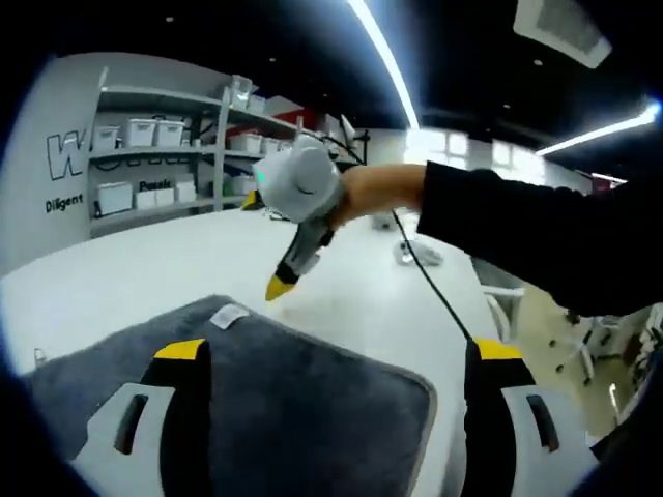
<question>Say how far the white bench seen at <155, 269> is from the spot at <323, 150>. Answer in m. Answer in JSON.</question>
<answer>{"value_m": 0.425}</answer>
<question>Under 0.14 m from the camera, the white bench seen at <155, 269>? Answer in JSON.</question>
<answer>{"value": false}</answer>
<question>Could you estimate how far the spot at <237, 170> is from the camera in m? Answer in JSON.</question>
<answer>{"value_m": 3.074}</answer>
<question>camera to the spot at <396, 187> distance pls
Answer in m. Answer in JSON.</question>
<answer>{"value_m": 0.206}</answer>
<question>When you look at this photo, can you tell me which of the two, the spot at <322, 338> or the spot at <380, 96>, is positioned farther away from the camera that took it? Answer in JSON.</question>
<answer>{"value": "spot at <380, 96>"}</answer>
<question>how far away is the spot at <344, 244> from the camera in this shot
Answer in m. Answer in JSON.</question>
<answer>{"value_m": 0.626}</answer>
<question>How much further away from here is the spot at <423, 157> than the spot at <323, 150> in m? Answer in JSON.</question>
<answer>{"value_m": 4.777}</answer>
